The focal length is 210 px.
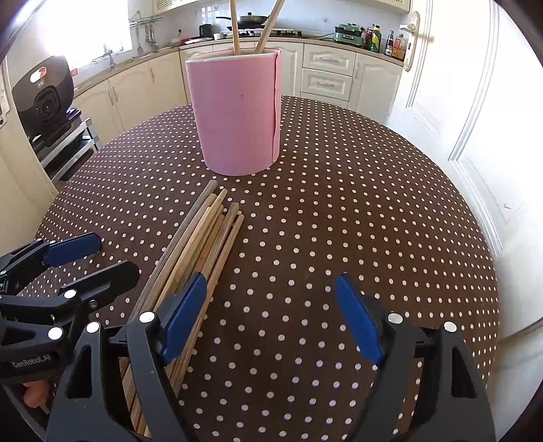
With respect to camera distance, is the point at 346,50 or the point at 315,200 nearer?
the point at 315,200

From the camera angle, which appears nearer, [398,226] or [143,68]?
[398,226]

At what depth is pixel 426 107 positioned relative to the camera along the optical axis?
40.1 cm

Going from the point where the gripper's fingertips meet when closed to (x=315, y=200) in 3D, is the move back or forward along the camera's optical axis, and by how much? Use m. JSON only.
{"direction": "forward", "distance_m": 0.049}

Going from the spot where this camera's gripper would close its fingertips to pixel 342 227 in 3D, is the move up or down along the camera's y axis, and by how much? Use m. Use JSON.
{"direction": "up", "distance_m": 0.032}

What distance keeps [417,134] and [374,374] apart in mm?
623

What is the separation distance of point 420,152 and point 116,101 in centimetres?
174.9

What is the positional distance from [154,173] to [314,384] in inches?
9.37

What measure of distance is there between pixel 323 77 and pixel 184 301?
1.764 metres

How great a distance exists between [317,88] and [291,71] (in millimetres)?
248

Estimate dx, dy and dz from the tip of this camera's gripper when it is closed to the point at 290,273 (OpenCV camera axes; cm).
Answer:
(1.2, -0.2, 0.9)

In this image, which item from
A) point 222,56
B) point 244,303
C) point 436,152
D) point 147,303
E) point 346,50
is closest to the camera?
point 147,303

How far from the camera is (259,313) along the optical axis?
12.1 centimetres

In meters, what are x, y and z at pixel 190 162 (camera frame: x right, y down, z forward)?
(-0.088, -0.065, 0.211)

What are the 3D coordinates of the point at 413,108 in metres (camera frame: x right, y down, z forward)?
(0.446, -0.354, 0.475)

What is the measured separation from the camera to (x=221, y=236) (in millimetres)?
145

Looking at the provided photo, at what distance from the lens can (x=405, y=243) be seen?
153 millimetres

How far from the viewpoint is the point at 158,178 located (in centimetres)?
19.6

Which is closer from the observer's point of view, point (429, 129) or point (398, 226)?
point (398, 226)

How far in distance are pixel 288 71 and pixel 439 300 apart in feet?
5.859

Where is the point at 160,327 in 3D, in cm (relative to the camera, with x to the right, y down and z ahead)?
(-4.3, 4.1, 6.6)

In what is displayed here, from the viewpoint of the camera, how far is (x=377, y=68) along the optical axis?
1105mm

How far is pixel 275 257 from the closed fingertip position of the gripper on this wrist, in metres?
0.020

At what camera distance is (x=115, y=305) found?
11.3 centimetres

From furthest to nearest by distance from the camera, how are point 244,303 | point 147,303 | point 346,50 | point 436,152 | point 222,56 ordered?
point 346,50 > point 436,152 > point 222,56 > point 244,303 > point 147,303

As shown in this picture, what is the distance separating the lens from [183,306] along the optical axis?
8.0cm

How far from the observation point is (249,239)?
0.154m
